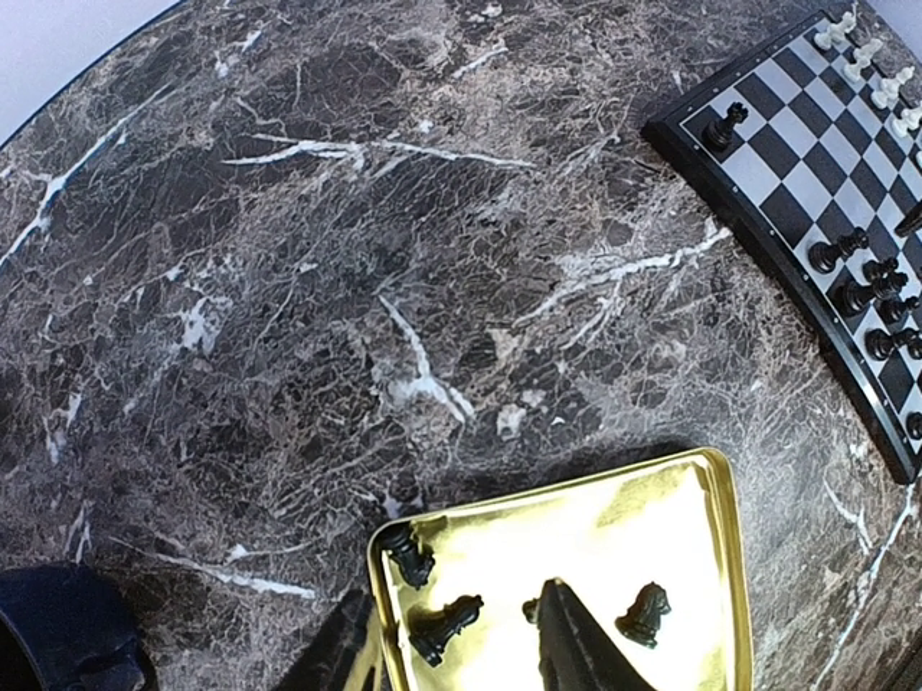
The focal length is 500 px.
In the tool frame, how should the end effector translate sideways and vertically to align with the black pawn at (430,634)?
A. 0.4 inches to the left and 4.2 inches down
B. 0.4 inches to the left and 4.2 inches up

A

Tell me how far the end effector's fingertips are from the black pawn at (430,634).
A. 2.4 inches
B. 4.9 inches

B

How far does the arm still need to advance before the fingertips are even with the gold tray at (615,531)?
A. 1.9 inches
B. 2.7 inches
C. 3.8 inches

C

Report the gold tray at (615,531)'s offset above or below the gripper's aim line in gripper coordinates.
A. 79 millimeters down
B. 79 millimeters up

A

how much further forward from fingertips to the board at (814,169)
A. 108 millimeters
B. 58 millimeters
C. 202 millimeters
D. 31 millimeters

C

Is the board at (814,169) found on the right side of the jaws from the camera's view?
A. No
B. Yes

B

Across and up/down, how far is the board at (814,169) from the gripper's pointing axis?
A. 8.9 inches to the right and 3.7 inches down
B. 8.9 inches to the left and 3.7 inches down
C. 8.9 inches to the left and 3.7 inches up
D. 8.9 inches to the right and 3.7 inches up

D

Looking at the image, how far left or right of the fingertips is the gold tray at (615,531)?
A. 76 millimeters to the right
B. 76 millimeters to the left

A

